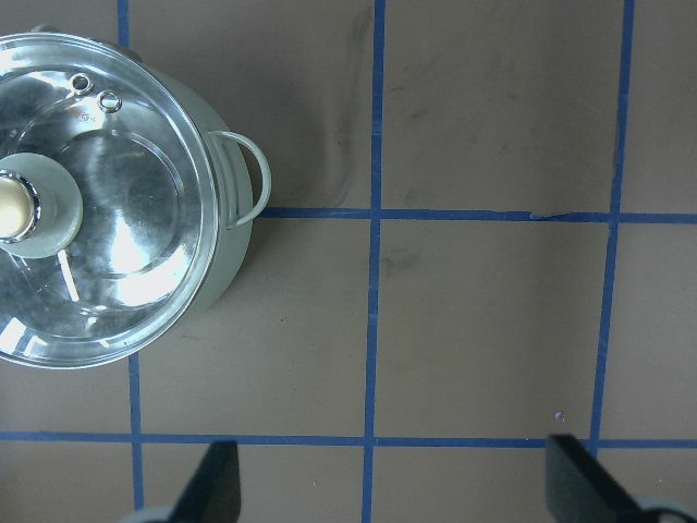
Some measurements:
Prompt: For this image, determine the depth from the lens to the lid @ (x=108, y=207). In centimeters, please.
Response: 42.1 cm

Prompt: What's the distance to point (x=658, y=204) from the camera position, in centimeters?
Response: 49.8 cm

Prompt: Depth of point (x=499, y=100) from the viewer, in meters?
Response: 0.485 m

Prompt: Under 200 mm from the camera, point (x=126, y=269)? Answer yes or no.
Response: no

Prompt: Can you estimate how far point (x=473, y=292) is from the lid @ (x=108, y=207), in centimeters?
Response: 34.7 cm

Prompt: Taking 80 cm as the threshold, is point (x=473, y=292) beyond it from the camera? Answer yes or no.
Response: no

